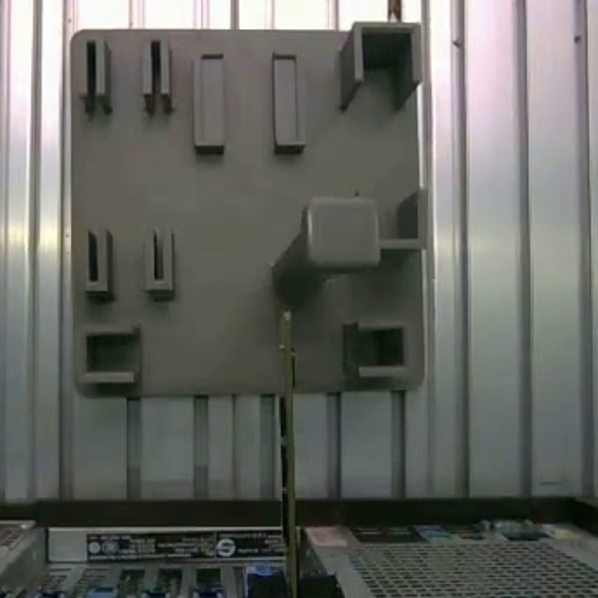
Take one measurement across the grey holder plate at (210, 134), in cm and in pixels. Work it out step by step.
Real span ≈ 21.6 cm
Opposite edges: (244, 31), (253, 391)
Apparent span = √((253 - 244)² + (391 - 31)²) = 360 px
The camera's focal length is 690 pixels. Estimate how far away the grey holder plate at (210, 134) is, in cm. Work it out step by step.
Depth = focal length × real span / apparent span = 690 × 21.6 / 360 = 41.4 cm
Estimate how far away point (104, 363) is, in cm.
37.7
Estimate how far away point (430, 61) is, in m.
0.425
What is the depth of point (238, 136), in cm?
40.7
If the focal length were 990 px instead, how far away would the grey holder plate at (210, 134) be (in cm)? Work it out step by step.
Depth = focal length × real span / apparent span = 990 × 21.6 / 360 = 59.4 cm
